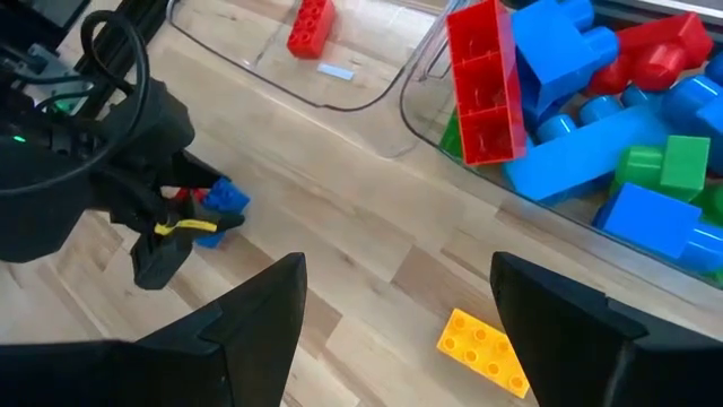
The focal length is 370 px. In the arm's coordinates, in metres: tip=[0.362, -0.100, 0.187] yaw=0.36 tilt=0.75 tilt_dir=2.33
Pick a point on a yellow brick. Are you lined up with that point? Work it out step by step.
Yellow brick: at (472, 343)
Going straight down, the gripper lands at: (470, 303)
Gap right in the picture ≈ 0.001 m
Gap up in the picture ≈ -0.028 m
Picture right, in the arm's axes = (cos(yaw), sin(yaw)) = (cos(0.36), sin(0.36)) = (0.936, 0.352)
Picture up, in the arm's axes = (-sin(yaw), cos(yaw)) = (-0.352, 0.936)
Move = gap right × picture right + gap up × picture up = 0.001 × (0.936, 0.352) + (-0.028) × (-0.352, 0.936) = (0.011, -0.026) m
Target = tip + move = (0.362, -0.100) + (0.011, -0.026) = (0.373, -0.126) m
Distance to move = √(0.011² + (-0.026)²) = 0.028 m
Lined up (within 0.02 m)? 0.028 ≥ 0.02, so no
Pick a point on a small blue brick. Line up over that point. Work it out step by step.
Small blue brick: at (576, 158)
Going straight down, the gripper lands at: (470, 303)
Gap right in the picture ≈ 0.083 m
Gap up in the picture ≈ 0.094 m
Picture right, in the arm's axes = (cos(yaw), sin(yaw)) = (cos(0.36), sin(0.36)) = (0.936, 0.352)
Picture up, in the arm's axes = (-sin(yaw), cos(yaw)) = (-0.352, 0.936)
Move = gap right × picture right + gap up × picture up = 0.083 × (0.936, 0.352) + 0.094 × (-0.352, 0.936) = (0.045, 0.117) m
Target = tip + move = (0.362, -0.100) + (0.045, 0.117) = (0.407, 0.017) m
Distance to move = √(0.045² + 0.117²) = 0.125 m
Lined up already (within 0.02 m)? 0.125 ≥ 0.02, so no
